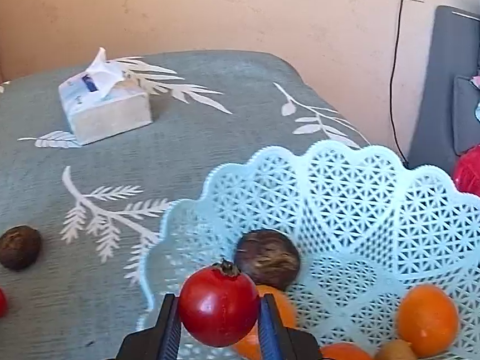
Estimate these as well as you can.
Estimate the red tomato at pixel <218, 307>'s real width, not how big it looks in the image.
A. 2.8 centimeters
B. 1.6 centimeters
A
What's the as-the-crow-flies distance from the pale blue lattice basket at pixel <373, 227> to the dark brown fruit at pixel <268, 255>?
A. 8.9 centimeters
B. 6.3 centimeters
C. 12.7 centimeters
A
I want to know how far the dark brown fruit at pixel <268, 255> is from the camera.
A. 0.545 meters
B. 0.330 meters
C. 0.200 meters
C
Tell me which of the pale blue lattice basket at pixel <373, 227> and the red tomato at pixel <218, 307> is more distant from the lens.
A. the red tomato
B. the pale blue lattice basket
B
